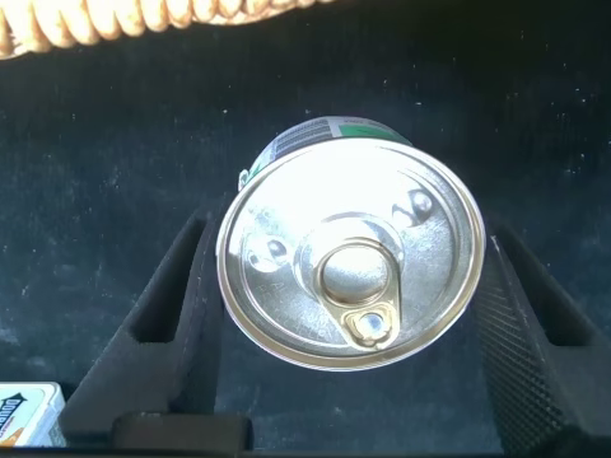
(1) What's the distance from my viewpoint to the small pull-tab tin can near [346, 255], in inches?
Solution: 4.1in.
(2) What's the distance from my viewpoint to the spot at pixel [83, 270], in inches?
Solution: 5.4in.
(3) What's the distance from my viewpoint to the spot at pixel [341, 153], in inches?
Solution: 3.9in.
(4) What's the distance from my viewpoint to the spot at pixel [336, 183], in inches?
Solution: 4.0in.
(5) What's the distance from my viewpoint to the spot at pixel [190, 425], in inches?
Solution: 2.7in.
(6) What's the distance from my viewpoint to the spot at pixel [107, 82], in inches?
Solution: 4.4in.
